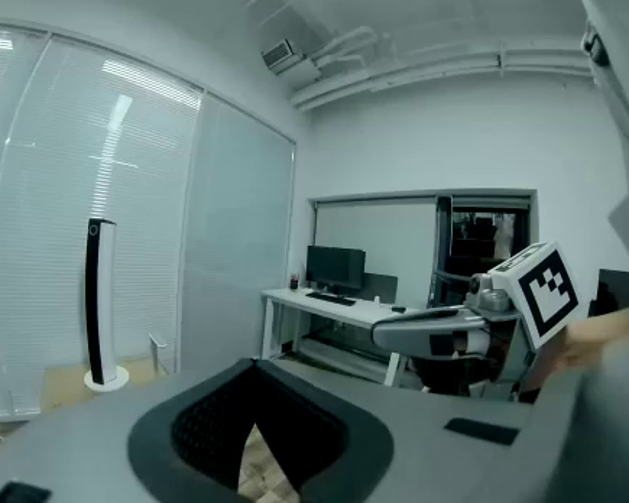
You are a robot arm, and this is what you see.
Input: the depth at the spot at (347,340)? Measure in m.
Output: I'd say 2.79 m.
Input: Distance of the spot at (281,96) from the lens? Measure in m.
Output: Approximately 2.13 m.
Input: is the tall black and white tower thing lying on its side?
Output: no, it's upright
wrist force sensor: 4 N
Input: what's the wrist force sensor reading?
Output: 4 N
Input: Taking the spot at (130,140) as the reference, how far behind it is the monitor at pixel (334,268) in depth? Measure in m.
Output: Roughly 1.18 m farther from the camera.
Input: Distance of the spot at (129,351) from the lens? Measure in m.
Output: Approximately 0.97 m.
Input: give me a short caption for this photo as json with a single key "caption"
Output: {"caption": "wide-angle view of an office with a white desk, frosted glass panels and a cube with a black and white marker"}
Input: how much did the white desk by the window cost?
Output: i can't tell the price of the desk from a photo.
